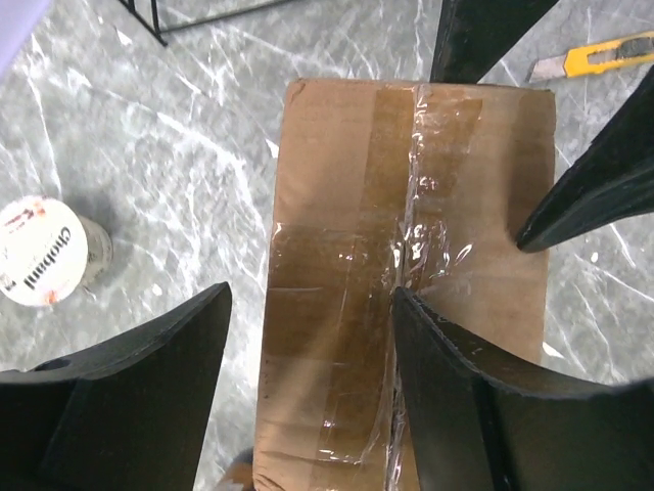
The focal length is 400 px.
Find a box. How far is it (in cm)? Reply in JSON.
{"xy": [407, 181], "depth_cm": 14.6}
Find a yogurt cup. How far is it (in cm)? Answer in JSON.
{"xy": [55, 251], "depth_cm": 34.3}
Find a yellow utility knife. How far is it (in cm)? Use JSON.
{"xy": [632, 50], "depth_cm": 33.0}
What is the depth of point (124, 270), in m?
0.392
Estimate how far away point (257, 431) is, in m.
0.152
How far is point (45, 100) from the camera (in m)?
0.406
